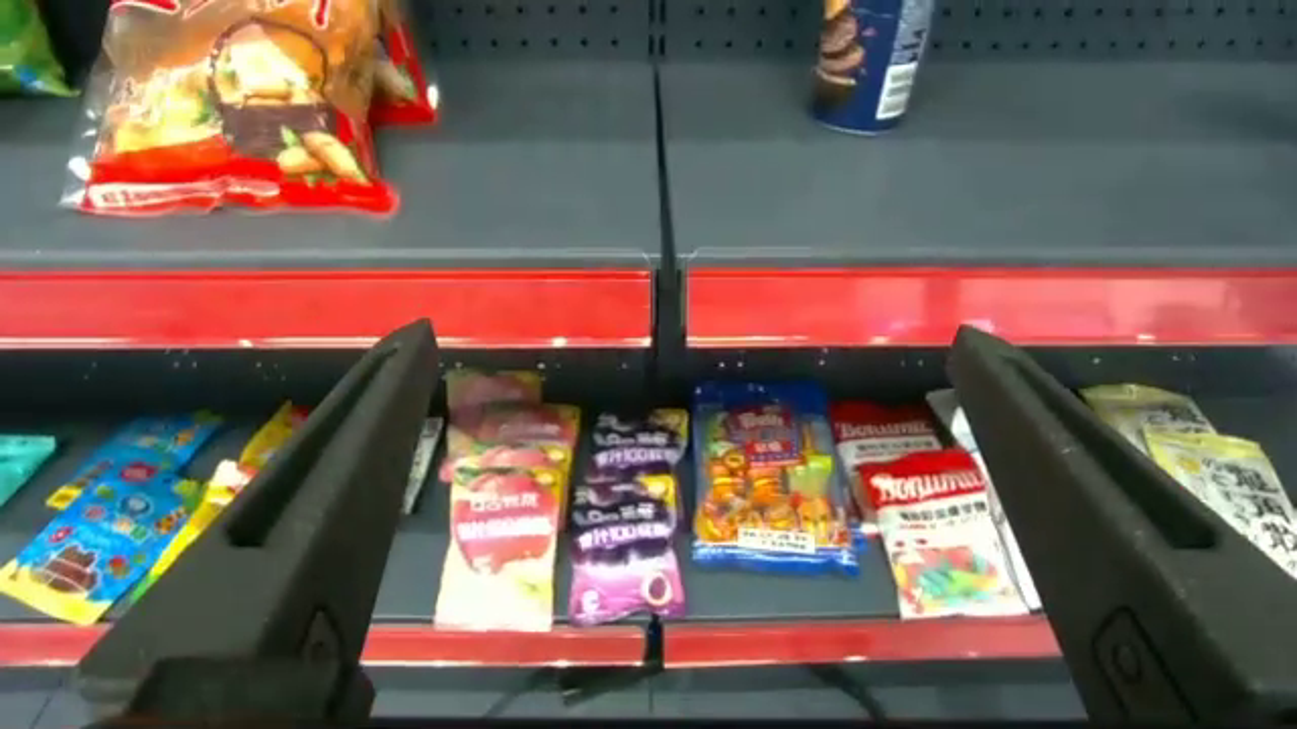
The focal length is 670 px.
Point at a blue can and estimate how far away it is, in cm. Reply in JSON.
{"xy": [876, 33], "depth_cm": 39.0}
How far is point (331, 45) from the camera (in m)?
0.361
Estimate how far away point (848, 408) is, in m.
0.770
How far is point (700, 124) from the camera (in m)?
0.445
